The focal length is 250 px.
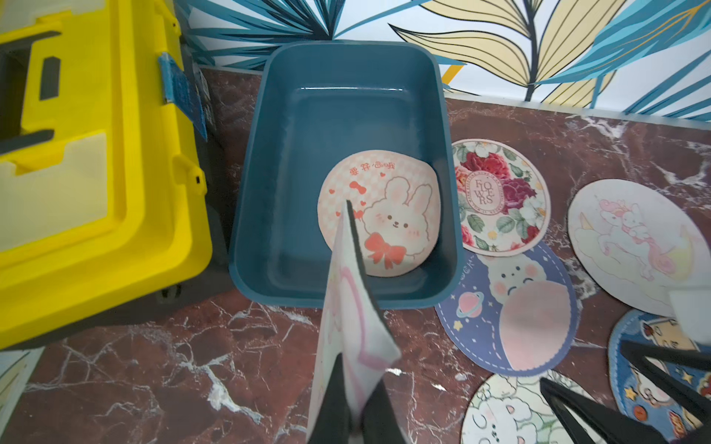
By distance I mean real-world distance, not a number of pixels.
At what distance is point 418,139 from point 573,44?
252 millimetres

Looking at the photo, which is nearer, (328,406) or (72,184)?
(328,406)

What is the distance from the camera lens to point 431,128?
35.5 cm

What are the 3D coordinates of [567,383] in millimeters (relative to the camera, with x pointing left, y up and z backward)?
(-240, -172, -281)

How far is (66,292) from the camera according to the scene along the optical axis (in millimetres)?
162

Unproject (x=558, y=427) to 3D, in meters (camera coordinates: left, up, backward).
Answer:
(-0.220, -0.208, -0.267)

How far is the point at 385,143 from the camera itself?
0.389 m

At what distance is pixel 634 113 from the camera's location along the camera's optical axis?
438 millimetres

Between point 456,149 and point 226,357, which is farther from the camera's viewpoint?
point 456,149

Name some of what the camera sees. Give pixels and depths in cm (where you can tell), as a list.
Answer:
- teal storage box (245, 215): 28.5 cm
- pale pink coaster (346, 308)

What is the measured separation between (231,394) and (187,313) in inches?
4.16

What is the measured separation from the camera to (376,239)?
0.334 m

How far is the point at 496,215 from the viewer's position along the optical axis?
0.349 meters

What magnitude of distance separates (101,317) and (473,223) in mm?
409

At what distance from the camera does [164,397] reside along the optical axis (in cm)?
27.9

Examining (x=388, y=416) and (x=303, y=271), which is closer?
(x=388, y=416)

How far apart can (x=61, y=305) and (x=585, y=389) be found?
0.485 m

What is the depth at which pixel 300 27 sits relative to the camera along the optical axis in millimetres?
397
